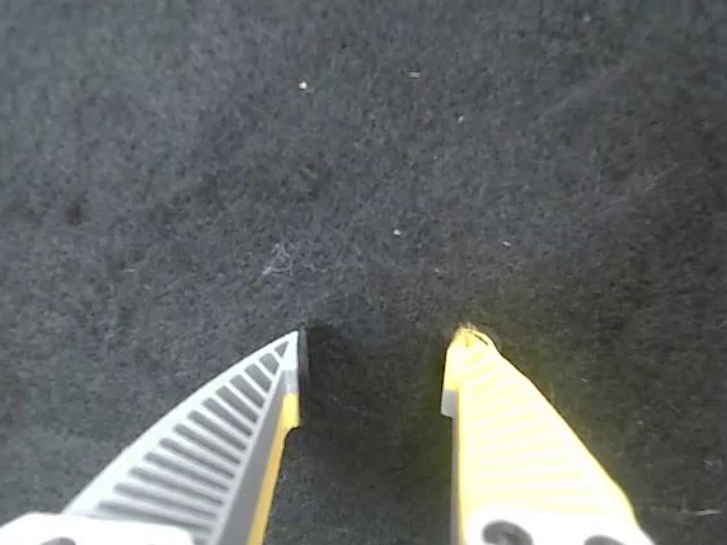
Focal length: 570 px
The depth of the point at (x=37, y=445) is 0.167 m.
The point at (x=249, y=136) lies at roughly 0.144 m from the camera.
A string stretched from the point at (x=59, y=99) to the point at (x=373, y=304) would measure 0.096 m.
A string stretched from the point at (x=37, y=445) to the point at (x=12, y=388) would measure 0.019 m.
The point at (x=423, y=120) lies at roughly 0.141 m from the camera.
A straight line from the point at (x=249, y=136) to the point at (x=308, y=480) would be 0.098 m long.
